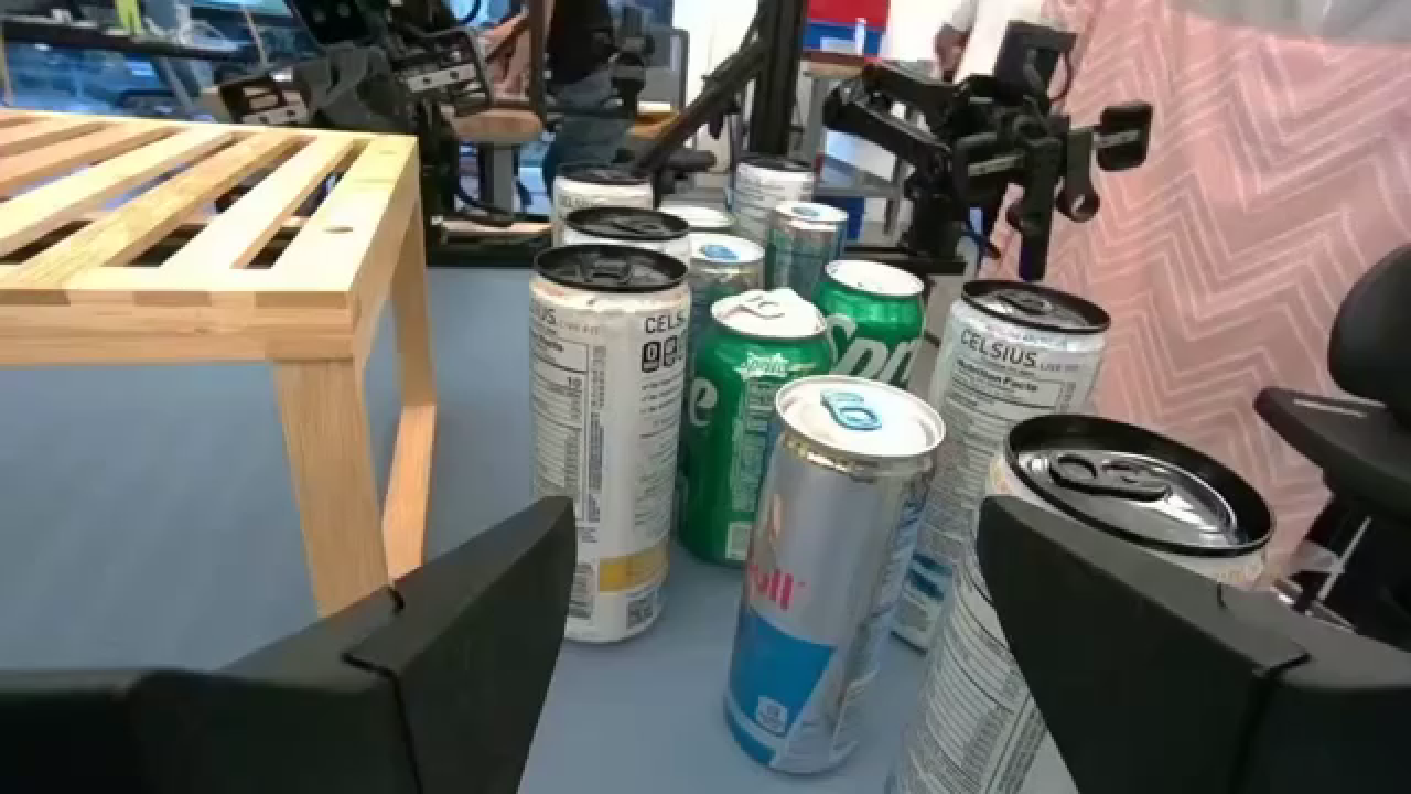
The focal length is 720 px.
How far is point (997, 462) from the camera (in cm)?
17.3
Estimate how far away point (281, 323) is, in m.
0.180
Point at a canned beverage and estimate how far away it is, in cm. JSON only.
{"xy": [761, 351], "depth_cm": 31.2}
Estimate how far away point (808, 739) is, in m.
0.255
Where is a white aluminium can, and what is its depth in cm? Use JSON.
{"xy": [1026, 331], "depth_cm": 25.4}
